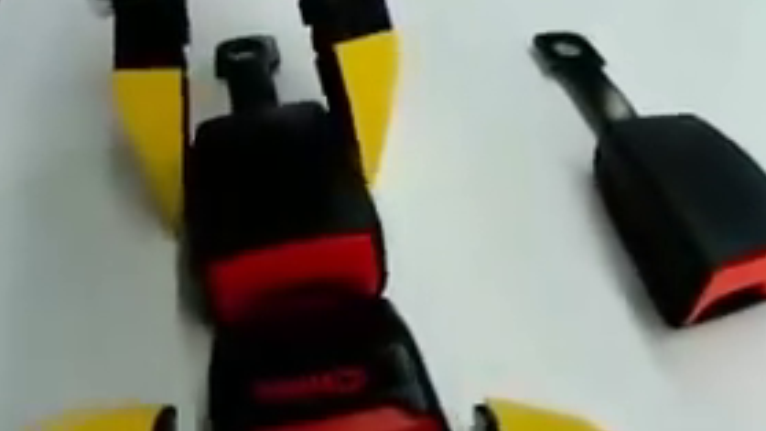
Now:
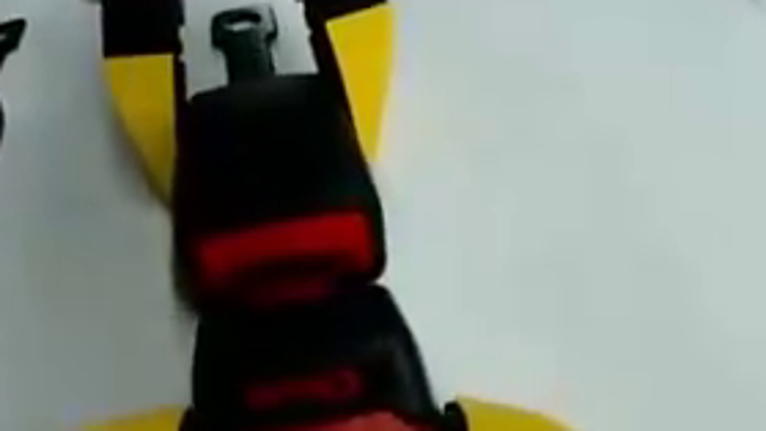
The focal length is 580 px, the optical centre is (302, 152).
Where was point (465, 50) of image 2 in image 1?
[723, 86]
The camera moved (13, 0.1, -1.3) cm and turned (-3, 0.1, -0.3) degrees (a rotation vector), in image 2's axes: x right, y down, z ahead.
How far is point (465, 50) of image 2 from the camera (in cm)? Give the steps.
Match in image 1: (723, 86)
Lens distortion: too large to triangulate
Depth ≈ 23.0 cm
